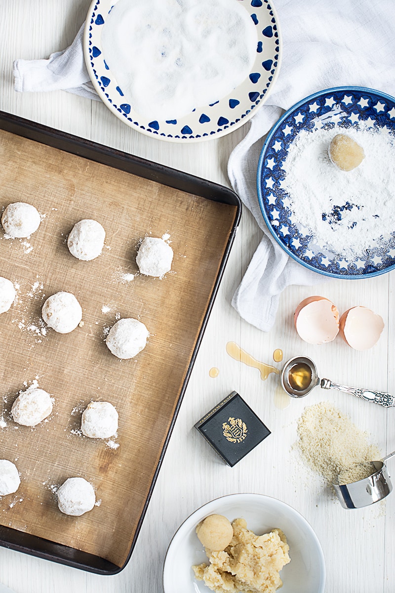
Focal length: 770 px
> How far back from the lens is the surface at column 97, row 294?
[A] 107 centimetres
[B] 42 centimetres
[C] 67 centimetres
C
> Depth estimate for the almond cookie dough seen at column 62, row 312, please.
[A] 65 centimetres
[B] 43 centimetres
A
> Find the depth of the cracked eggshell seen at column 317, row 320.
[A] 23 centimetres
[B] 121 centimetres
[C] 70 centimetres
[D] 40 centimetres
C
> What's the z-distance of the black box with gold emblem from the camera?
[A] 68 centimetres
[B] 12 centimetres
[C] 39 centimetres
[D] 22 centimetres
A
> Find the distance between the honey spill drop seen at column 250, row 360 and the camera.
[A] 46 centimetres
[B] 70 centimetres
B
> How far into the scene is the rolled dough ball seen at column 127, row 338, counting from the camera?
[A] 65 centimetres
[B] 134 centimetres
A
